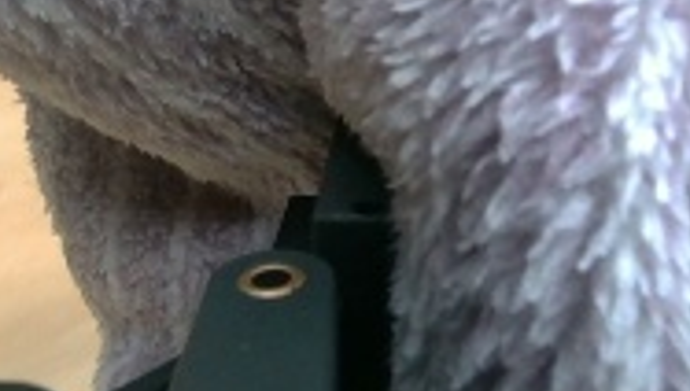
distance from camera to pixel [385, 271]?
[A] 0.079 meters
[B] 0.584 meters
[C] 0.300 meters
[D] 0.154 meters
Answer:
A
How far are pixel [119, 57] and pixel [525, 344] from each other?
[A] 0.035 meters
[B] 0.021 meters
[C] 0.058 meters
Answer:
C
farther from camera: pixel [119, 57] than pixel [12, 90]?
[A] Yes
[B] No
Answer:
B
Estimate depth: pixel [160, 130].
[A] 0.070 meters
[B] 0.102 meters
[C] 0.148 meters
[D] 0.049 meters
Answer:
B
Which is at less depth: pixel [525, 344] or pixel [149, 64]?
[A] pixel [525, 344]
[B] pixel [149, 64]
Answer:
A
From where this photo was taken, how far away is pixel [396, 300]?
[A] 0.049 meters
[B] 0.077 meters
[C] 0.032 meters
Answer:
B
